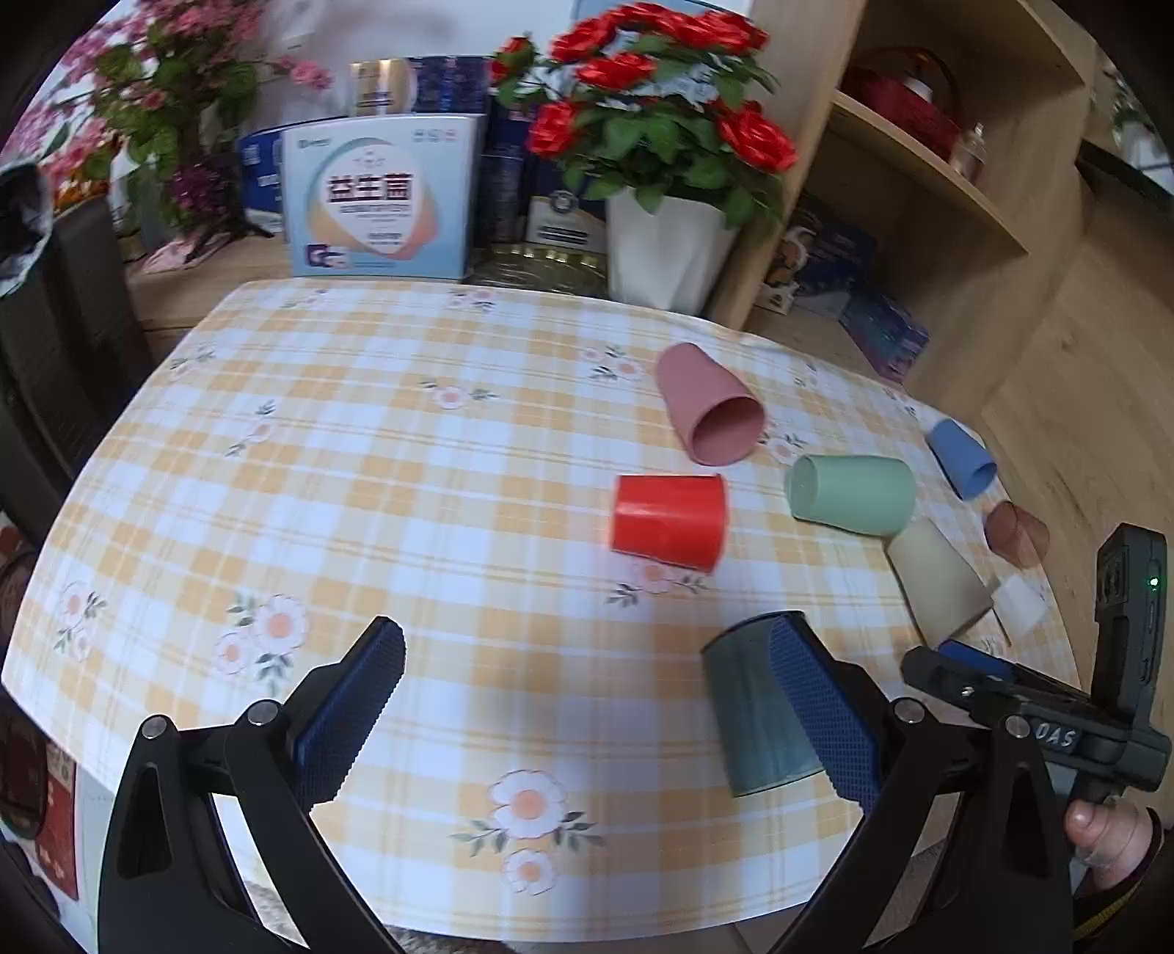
Query: If a detector's box for the blue cup near 960,457 landed squarely on the red cup near 669,520, is the box displaced to the right or left of where it belongs?
A. left B. right
Result: A
Query: With x increasing rightward, is the step dx from the image centre to the green cup near 851,492 positive?
A. yes B. no
Result: A
Query: To carry something from the red cup near 669,520 over to the green cup near 851,492, which direction in the camera image does the arm travel, left or right?
A. left B. right
Result: B
Query: For the longest reach from an image edge to the light blue box near 381,201, should the arm enter from the left or right edge?
A. right B. left
Result: A
